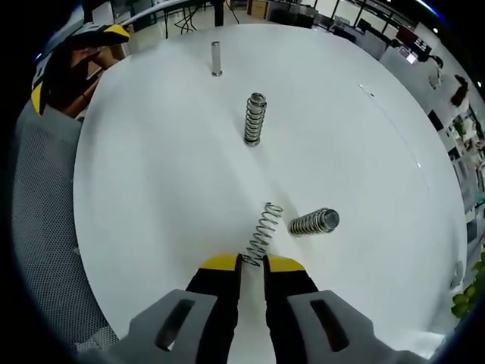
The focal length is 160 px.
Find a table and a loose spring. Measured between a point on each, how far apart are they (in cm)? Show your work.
Table: pixel (152, 190), depth ≈ 13.5 cm
Loose spring: pixel (263, 231), depth ≈ 13.1 cm
Difference across the image ≈ 11.0 cm
Depth difference = 13.5 − 13.1 = 0.4 cm
Distance = √(difference across the image² + depth difference²) = √(11.0² + 0.4²) = 11.0 cm
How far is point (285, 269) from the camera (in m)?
0.08
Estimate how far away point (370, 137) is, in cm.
18.7
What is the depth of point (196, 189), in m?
0.14
